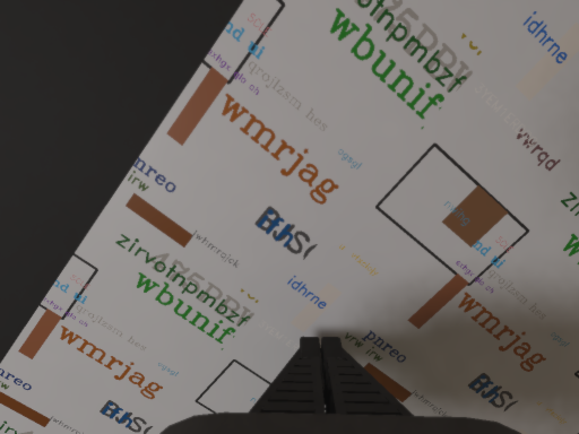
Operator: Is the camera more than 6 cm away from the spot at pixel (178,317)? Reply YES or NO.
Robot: YES.
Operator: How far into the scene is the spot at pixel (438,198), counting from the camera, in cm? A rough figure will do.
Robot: 11 cm.
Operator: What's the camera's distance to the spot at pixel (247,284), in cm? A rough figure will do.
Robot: 12 cm.
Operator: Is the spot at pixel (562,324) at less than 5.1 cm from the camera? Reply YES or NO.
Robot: NO.
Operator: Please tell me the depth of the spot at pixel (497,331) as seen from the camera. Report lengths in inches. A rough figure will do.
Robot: 5 in.
